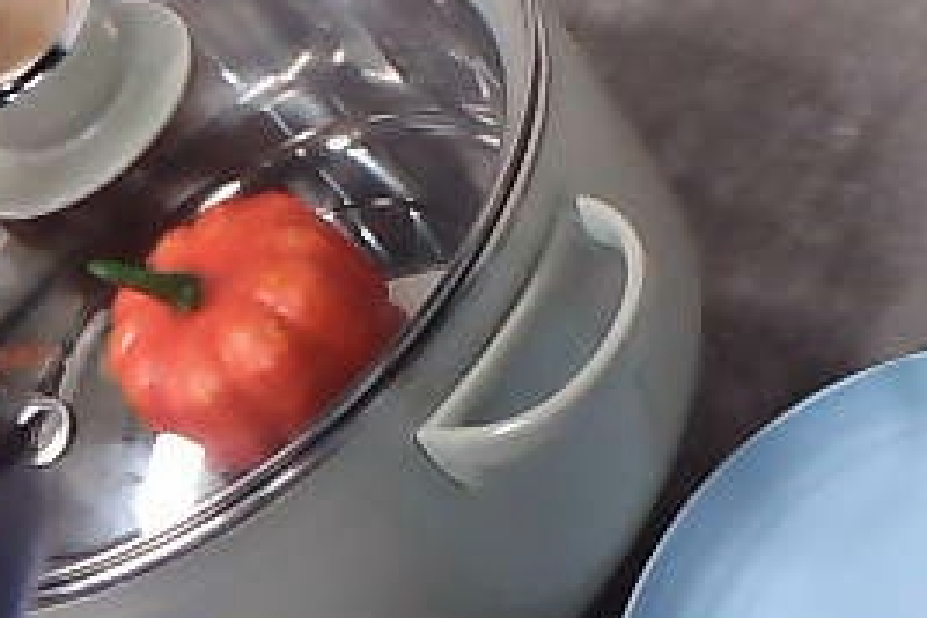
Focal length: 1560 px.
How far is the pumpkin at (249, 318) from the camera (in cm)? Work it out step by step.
True size ≈ 7.4 cm
Edge pixels: (145, 423), (339, 229)
Size in the image = √((339 - 145)² + (423 - 229)²) = 274 px
Distance = focal length × true size / size in the image = 1560 × 7.4 / 274 = 42.1 cm
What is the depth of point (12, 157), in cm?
38.9
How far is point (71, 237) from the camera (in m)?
0.500
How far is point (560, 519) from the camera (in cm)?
38.8
